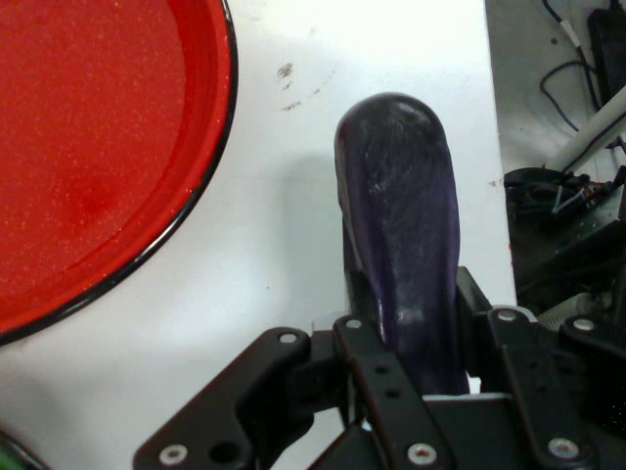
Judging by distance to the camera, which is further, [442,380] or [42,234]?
[42,234]

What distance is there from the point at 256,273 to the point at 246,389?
0.405 ft

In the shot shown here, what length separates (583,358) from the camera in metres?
0.144

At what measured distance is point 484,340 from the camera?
0.152 metres

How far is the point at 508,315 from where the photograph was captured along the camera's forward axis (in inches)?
5.95

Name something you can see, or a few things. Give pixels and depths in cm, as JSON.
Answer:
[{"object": "eggplant", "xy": [401, 235], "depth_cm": 17.7}, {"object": "red plate", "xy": [98, 147], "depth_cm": 25.3}]

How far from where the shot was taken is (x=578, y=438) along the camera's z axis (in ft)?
0.314

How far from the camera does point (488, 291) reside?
10.07 inches

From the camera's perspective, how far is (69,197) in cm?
24.5

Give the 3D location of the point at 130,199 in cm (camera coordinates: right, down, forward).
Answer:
(-7.6, -1.5, 24.7)

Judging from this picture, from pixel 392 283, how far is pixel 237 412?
72 mm

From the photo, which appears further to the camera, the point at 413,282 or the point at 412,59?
the point at 412,59

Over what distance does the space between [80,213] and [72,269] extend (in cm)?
2.4

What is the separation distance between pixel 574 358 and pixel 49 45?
0.807 feet

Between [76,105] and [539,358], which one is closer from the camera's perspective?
[539,358]

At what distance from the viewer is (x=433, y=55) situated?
293 millimetres

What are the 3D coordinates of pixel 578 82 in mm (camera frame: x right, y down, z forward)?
(502, -288, 1133)

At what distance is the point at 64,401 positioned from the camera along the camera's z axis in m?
0.222
